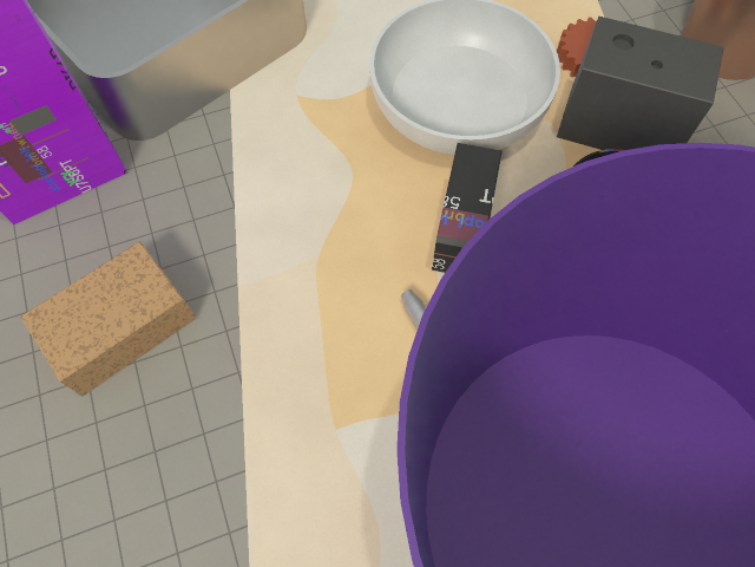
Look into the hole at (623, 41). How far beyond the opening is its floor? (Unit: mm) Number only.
3
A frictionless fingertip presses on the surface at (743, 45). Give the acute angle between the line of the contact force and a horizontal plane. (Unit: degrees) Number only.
6
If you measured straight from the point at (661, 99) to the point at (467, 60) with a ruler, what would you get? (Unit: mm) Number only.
112
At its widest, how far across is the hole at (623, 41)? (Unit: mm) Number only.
10
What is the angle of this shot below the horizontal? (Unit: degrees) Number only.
64
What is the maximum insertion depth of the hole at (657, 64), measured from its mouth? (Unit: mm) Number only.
3
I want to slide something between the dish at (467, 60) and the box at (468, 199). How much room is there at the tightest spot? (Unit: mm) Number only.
8
